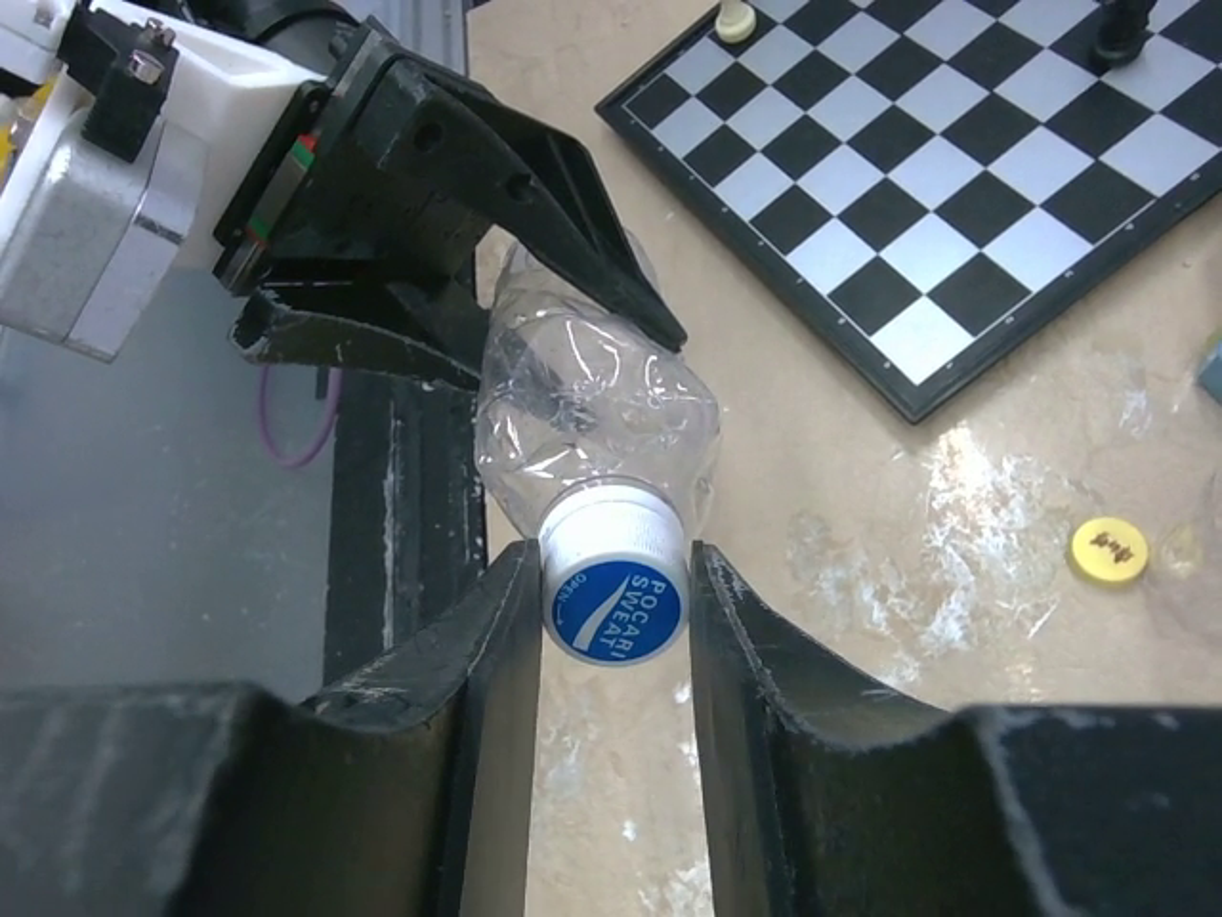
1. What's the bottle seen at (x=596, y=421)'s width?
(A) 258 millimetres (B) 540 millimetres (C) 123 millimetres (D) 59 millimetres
D
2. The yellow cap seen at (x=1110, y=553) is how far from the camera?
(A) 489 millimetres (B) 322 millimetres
B
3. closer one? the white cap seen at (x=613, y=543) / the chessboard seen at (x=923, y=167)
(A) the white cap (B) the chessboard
A
